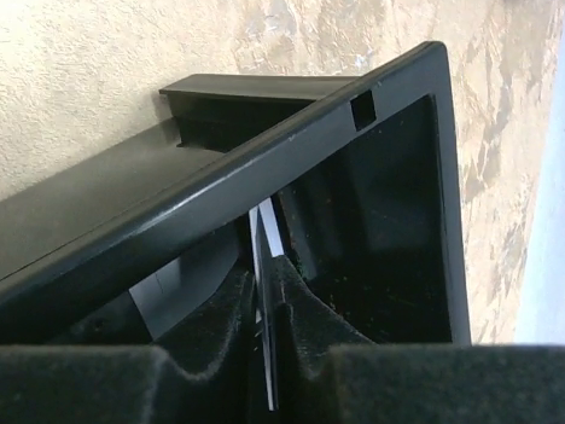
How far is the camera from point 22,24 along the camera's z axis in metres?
0.121

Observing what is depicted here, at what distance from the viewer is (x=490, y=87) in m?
0.294

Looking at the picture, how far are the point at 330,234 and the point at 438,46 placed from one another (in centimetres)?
8.2

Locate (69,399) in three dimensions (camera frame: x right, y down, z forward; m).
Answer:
(-0.015, 0.013, 0.032)

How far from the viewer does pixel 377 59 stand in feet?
0.714

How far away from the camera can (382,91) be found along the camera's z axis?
10.0cm

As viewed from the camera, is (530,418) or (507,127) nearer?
(530,418)

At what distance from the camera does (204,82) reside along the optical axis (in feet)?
0.458

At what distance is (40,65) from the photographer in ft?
0.412

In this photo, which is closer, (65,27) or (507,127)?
(65,27)

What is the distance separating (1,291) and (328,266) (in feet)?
0.459

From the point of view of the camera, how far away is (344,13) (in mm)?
198

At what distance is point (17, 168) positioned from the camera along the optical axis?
0.127 metres

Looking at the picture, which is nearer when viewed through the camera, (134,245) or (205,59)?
(134,245)

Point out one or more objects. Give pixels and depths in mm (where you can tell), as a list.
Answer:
- thin white card (272, 233)
- black plastic tray (236, 175): 79 mm

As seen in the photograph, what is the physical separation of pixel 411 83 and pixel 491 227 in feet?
0.866

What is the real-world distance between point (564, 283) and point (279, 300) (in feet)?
1.284

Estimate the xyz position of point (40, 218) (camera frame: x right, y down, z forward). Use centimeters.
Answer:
(-5.4, 0.1, 10.4)
